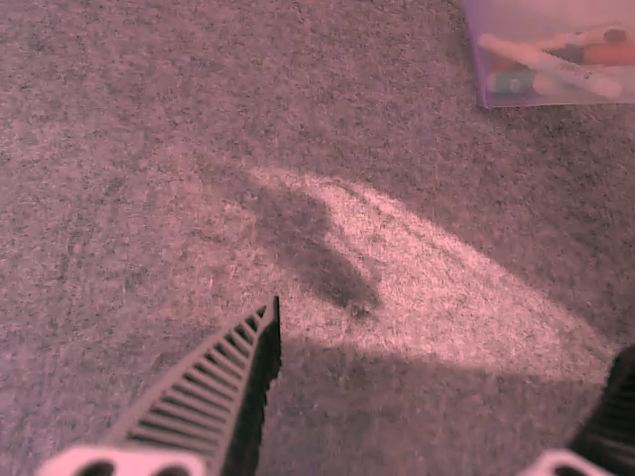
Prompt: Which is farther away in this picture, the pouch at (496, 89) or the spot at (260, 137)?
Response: The pouch at (496, 89).

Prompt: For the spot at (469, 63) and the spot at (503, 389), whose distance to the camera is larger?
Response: The spot at (469, 63).

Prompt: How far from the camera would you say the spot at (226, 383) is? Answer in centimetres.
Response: 9 cm.

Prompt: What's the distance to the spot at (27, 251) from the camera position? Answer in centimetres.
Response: 28 cm.

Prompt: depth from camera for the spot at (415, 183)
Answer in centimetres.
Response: 37 cm.

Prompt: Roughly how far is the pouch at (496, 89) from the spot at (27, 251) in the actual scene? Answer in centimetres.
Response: 42 cm.

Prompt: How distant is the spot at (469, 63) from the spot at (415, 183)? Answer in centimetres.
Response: 16 cm.

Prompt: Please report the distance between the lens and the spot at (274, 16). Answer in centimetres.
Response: 40 cm.

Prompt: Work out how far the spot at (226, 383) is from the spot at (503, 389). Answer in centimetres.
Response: 29 cm.

